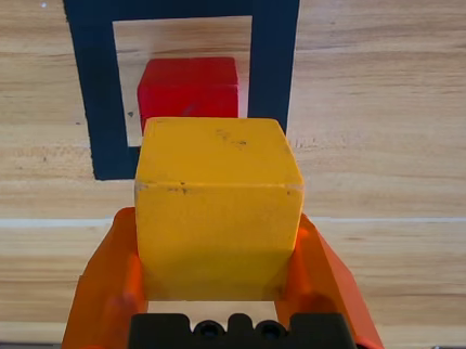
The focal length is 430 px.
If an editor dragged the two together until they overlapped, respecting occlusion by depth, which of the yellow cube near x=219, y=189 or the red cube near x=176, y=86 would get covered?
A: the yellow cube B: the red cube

B: the red cube

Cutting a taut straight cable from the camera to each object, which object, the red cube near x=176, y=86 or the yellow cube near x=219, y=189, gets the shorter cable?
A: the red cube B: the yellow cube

B: the yellow cube

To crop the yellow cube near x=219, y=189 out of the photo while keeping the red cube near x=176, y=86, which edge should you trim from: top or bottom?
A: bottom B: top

A: bottom

